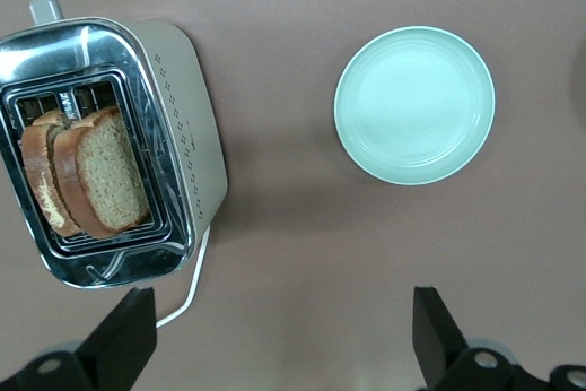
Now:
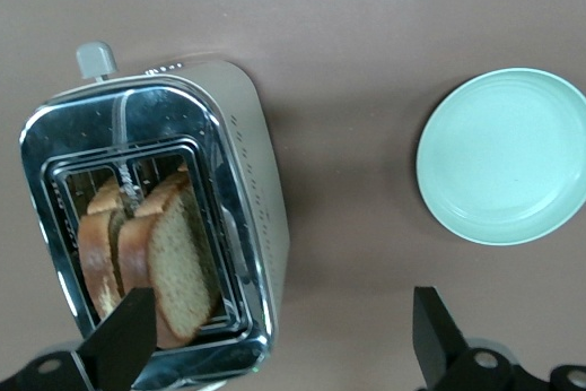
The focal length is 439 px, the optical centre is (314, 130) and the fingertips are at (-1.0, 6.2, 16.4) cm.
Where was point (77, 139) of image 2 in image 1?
[25, 69]
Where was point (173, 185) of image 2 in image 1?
[106, 110]
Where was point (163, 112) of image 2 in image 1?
[93, 45]
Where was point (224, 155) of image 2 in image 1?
[144, 81]
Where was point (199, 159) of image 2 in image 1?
[124, 85]
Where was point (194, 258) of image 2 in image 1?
[125, 171]
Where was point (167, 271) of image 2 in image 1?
[96, 172]
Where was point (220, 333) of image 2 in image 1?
[147, 236]
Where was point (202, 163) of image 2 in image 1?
[127, 88]
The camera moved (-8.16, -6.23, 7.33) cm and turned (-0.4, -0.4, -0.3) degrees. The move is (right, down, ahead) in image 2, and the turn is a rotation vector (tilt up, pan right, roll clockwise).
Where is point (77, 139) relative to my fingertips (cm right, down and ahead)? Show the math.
Match in image 1: (25, 69)
Lens distortion: small
With the camera's turn undone = (25, 69) rotated by (0.4, 0.4, 0.3) degrees = (29, 65)
Disparity in y = 65 - 139 = -74 px
Pixels from centre = 65 - 130 = -65 px
Depth = (focal length * move down - pixels from centre * move ahead) / disparity = (439 * (-6.23) - (-65) * 7.33) / (-74) = (-2734.97 - (-476.45)) / (-74) = -2258.52 / (-74) = 30.5 cm
Right of the camera: about -16.7 cm
Down from the camera: about 0.7 cm
Offset = (right, down, depth) - fingertips = (-16.7, 0.7, 30.5) - (-1.0, 6.2, 16.4) = (-15.7, -5.5, 14.1) cm
Is that point where the fingertips would close? no
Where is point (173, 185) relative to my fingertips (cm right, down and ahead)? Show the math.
Match in image 1: (106, 110)
Lens distortion: small
With the camera's turn undone = (106, 110) rotated by (0.4, 0.4, 0.3) degrees = (110, 106)
Disparity in y = 106 - 185 = -79 px
Pixels from centre = 106 - 130 = -24 px
Depth = (focal length * move down - pixels from centre * move ahead) / disparity = (439 * (-6.23) - (-24) * 7.33) / (-79) = (-2734.97 - (-175.92)) / (-79) = -2559.05 / (-79) = 32.4 cm
Right of the camera = (x - centre x) * depth / focal length = (173 - 314) * 32.4 / 439 = -10.4 cm
Down from the camera = (y - centre y) * depth / focal length = (185 - 130) * 32.4 / 439 = 4.1 cm
Offset = (right, down, depth) - fingertips = (-10.4, 4.1, 32.4) - (-1.0, 6.2, 16.4) = (-9.4, -2.1, 16.0) cm
Is that point where the fingertips would close? no
